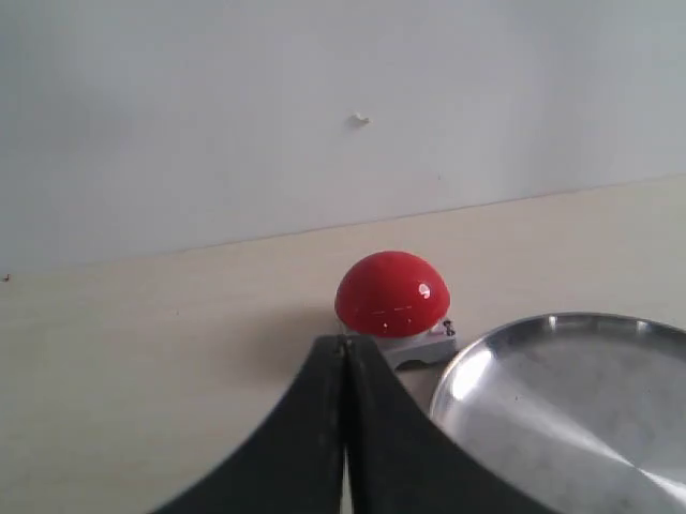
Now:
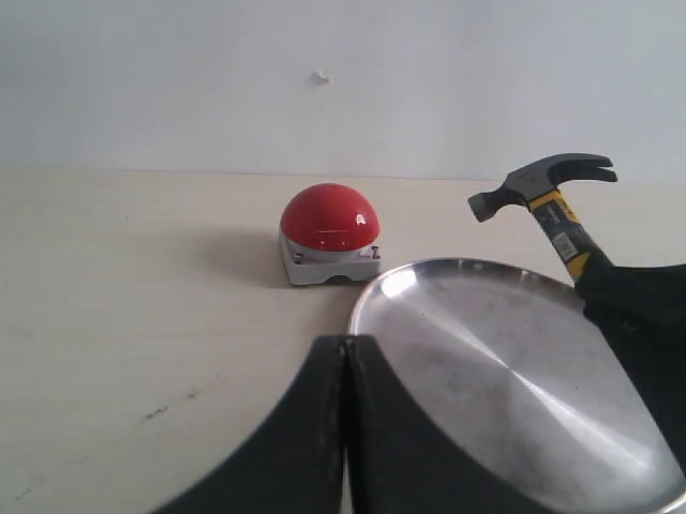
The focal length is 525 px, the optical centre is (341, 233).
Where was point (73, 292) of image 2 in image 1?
[128, 417]
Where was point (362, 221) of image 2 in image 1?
[427, 291]
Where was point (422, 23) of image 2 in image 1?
[468, 41]
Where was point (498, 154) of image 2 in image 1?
[581, 164]
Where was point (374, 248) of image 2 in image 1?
[446, 324]
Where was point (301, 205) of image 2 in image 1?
[356, 281]
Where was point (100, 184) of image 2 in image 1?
[153, 272]
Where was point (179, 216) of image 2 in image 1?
[233, 299]
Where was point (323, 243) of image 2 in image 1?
[386, 326]
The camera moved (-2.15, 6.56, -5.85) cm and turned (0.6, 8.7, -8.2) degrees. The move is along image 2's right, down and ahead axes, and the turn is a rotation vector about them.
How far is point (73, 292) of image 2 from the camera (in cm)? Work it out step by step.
Same point in image 1: (128, 417)
Lens distortion: small
Without the rotation = (128, 417) rotated by (-0.6, -8.7, 8.2) degrees = (0, 398)
Parallax in y = 398 - 292 = 106 px
Pixels from centre = 398 - 233 = 165 px
Depth = (focal length · move down - pixels from centre · move ahead) / parallax = (525 · 6.56 - 165 · (-5.85)) / 106 = (3444 - (-965.25)) / 106 = 4409.25 / 106 = 41.6 cm
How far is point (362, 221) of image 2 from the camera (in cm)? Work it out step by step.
Same point in image 1: (427, 291)
Lens distortion: small
Without the rotation = (427, 291) rotated by (-0.6, -8.7, 8.2) degrees = (337, 302)
Parallax in y = 302 - 221 = 81 px
Pixels from centre = 302 - 233 = 69 px
Depth = (focal length · move down - pixels from centre · move ahead) / parallax = (525 · 6.56 - 69 · (-5.85)) / 81 = (3444 - (-403.65)) / 81 = 3847.65 / 81 = 47.5 cm
